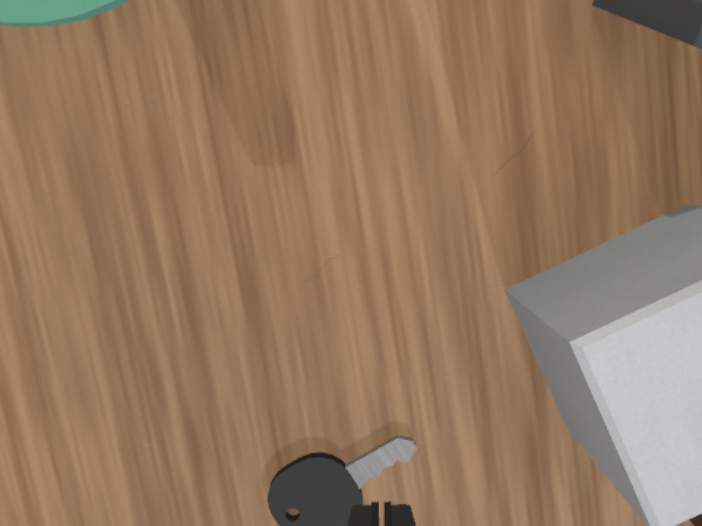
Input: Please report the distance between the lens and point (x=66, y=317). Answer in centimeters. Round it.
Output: Roughly 17 cm.
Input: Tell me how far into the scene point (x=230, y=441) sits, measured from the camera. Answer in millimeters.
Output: It's 173 mm away.
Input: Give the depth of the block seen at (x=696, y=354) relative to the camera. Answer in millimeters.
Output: I'd say 113 mm.
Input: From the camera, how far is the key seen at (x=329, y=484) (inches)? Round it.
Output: Roughly 7 in from the viewpoint.
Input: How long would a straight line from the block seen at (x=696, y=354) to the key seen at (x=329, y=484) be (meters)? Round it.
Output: Approximately 0.10 m.
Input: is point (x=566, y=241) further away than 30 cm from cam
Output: no
